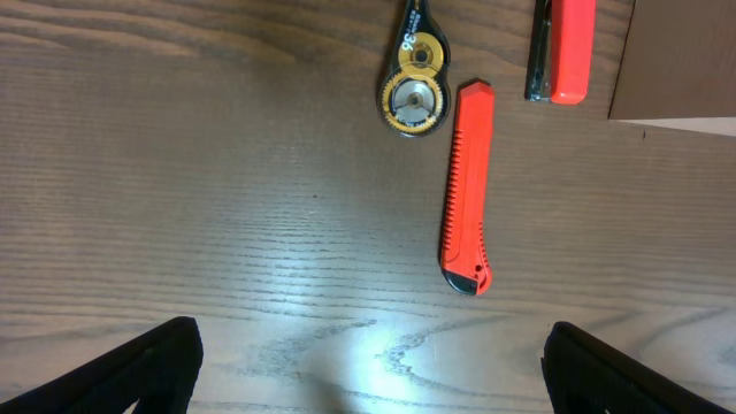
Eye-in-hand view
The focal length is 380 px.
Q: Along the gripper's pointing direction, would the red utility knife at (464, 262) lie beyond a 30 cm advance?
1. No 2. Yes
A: 1. No
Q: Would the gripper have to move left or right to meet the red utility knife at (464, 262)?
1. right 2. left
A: 1. right
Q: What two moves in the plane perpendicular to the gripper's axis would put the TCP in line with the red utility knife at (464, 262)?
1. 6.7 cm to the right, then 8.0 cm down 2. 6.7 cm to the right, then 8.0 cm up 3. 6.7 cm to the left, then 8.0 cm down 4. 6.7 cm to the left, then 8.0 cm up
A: 1. 6.7 cm to the right, then 8.0 cm down
